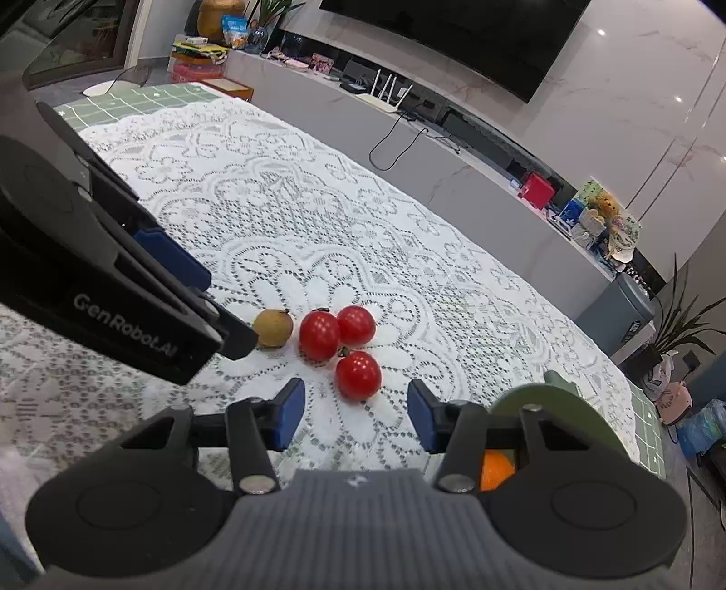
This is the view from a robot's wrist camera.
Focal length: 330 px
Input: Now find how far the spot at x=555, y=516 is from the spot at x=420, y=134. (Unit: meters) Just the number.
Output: 1.540
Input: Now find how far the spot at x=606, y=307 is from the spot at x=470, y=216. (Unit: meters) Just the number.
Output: 0.729
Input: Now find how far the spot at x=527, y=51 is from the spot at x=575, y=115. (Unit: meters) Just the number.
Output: 0.372
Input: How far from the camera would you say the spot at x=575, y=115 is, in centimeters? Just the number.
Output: 115.3
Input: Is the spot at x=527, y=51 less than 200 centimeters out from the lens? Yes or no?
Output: Yes.
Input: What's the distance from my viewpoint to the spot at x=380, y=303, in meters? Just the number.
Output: 0.303
